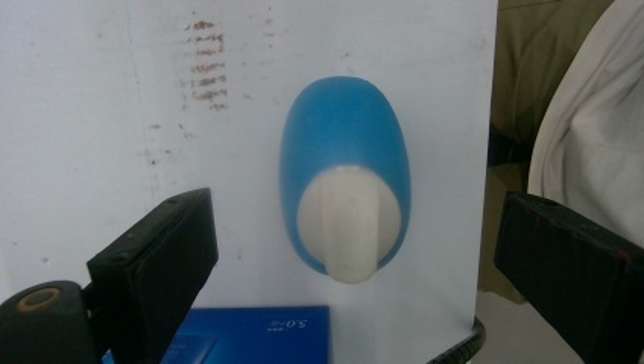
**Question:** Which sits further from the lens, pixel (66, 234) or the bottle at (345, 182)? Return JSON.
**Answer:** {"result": "pixel (66, 234)"}

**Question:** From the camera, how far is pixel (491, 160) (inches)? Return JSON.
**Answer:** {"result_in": 18.7}

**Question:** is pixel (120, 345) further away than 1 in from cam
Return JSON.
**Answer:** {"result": true}

